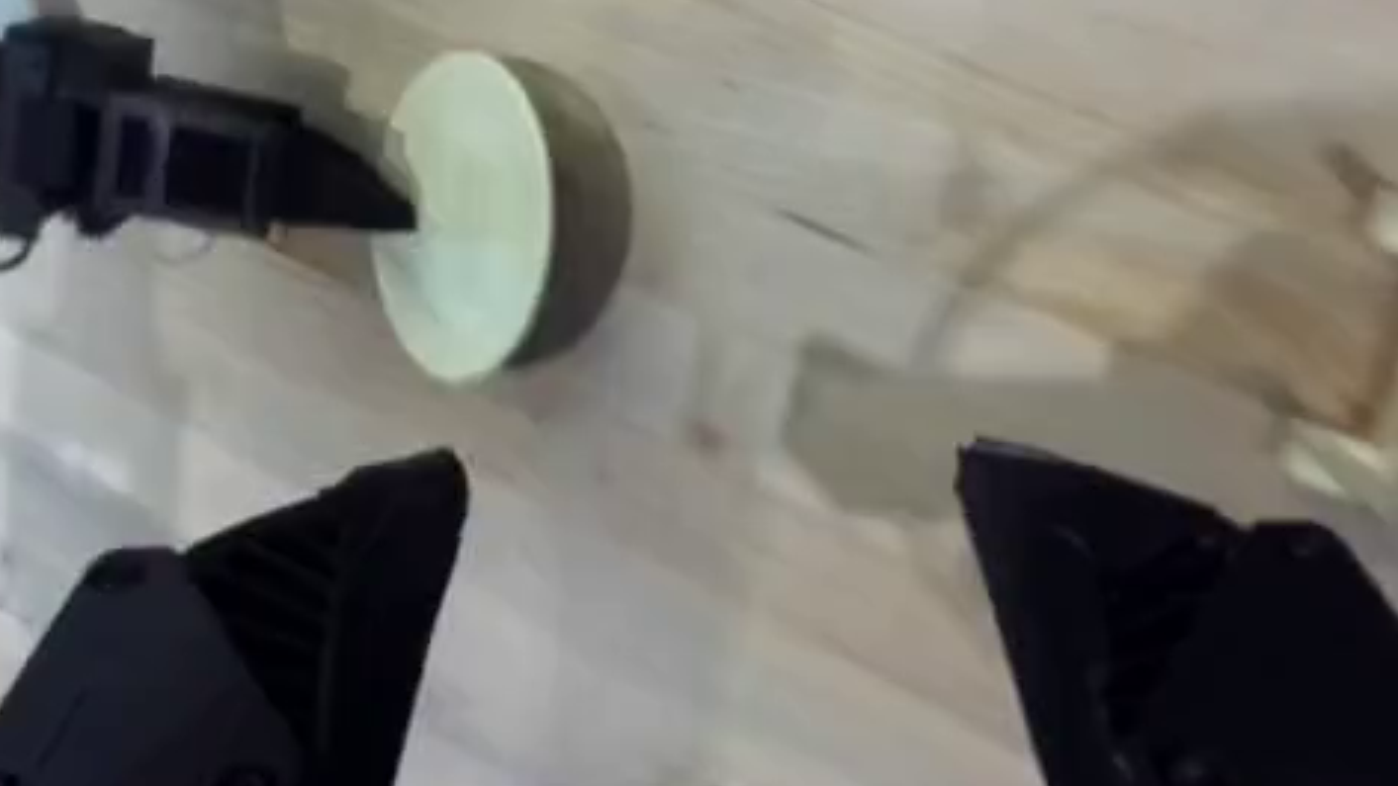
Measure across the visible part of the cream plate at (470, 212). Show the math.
Real span ≈ 8.0 cm
Opposite edges: (418, 210), (626, 241)
Span in the image = √((626 − 418)² + (241 − 210)²) = 210 px
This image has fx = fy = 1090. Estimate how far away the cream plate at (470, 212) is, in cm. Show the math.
Depth = focal length × real span ÷ span in the image = 1090 × 8.0 ÷ 210 = 41.5 cm
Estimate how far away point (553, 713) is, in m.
0.428
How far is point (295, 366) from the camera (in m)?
0.453
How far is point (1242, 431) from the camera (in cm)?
33.0
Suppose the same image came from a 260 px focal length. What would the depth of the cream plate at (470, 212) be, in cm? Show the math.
Depth = focal length × real span ÷ span in the image = 260 × 8.0 ÷ 210 = 9.9 cm
